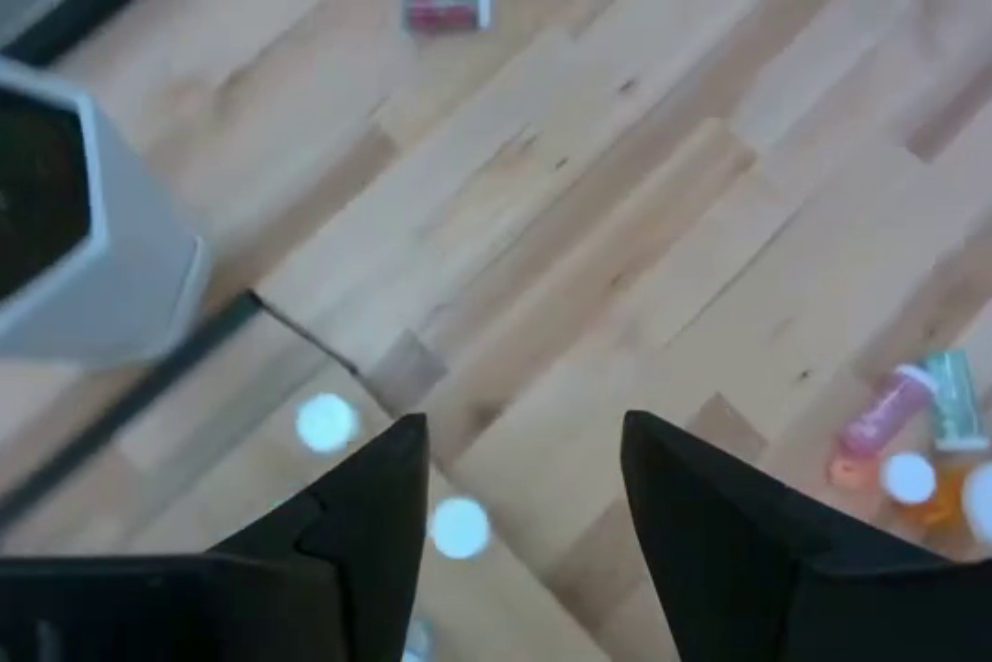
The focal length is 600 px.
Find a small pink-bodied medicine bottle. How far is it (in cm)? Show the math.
Location: (902, 398)
Edge pixels: (853, 454), (924, 372)
Size in the image = √((924 - 853)² + (454 - 372)²) = 108 px
Real size ≈ 6.6 cm
Depth = focal length × real size / size in the image = 600 × 6.6 / 108 = 36.7 cm
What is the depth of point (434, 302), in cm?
39.6
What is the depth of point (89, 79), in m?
0.42
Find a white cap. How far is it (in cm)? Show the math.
Location: (908, 471)
Edge pixels: (880, 479), (935, 479)
Size in the image = 935 - 880 = 55 px
Real size ≈ 2.9 cm
Depth = focal length × real size / size in the image = 600 × 2.9 / 55 = 31.6 cm
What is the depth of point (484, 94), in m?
0.42
